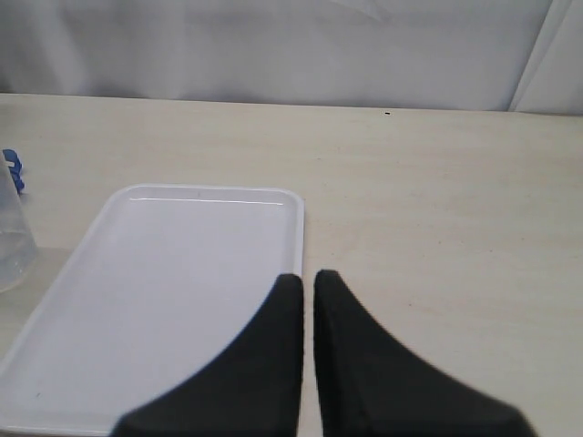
> Is the spot at (382, 356) nearer to the camera than the spot at (576, 135), or the other way round?
The spot at (382, 356).
> closer one? the spot at (406, 180) / the spot at (341, 86)
The spot at (406, 180).
> Taking the spot at (221, 387) as the closer one, how much farther is the spot at (315, 200)?
410 mm.
